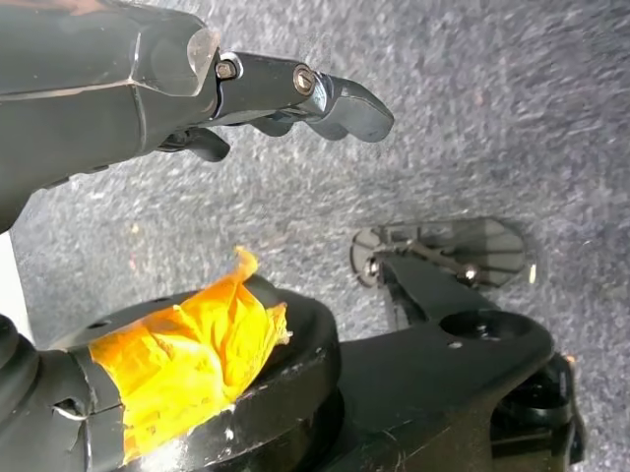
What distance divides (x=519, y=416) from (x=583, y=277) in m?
0.348

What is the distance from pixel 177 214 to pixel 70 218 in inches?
12.46

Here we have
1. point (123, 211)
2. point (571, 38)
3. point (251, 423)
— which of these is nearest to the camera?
point (251, 423)

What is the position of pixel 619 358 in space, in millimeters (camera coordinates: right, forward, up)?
(317, 471, -128)

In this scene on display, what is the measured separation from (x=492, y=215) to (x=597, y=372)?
0.199 metres

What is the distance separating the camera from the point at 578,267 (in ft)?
1.545

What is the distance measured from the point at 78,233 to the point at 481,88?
79.5 centimetres

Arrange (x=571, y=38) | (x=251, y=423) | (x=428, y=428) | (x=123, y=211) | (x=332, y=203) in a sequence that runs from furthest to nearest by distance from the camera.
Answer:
(x=123, y=211)
(x=332, y=203)
(x=571, y=38)
(x=428, y=428)
(x=251, y=423)

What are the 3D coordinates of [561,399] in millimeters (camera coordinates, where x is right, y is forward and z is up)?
(101, 183, -67)

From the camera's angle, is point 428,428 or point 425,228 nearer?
point 428,428

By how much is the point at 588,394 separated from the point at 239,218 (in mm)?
492

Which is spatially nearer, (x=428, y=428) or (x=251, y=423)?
(x=251, y=423)

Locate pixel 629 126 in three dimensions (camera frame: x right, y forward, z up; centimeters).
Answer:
(29.9, 42.9, 10.5)

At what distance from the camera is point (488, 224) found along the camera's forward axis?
0.495m

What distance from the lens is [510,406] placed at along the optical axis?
0.189 metres

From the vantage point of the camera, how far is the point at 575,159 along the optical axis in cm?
45.3

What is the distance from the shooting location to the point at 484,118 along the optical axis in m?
0.481

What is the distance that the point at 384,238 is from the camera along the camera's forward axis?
0.548 m

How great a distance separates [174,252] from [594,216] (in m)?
0.603

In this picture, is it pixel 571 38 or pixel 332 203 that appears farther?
pixel 332 203

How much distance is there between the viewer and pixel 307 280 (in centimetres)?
62.3

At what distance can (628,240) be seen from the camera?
448mm

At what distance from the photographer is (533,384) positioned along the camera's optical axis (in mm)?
191
